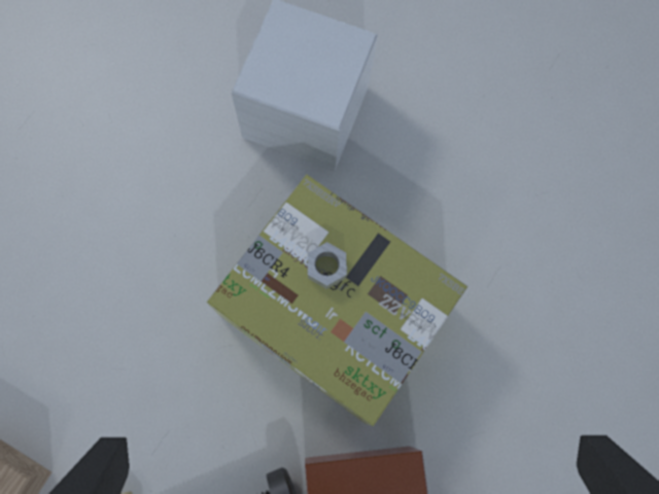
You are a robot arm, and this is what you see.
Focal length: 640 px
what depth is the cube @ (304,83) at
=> Its depth is about 35 centimeters.
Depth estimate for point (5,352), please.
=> Maybe 37 centimeters.
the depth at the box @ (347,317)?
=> The box @ (347,317) sits about 33 centimeters away.
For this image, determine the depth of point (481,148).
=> Approximately 41 centimeters.
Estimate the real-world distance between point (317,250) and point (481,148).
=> Just about 15 centimeters.
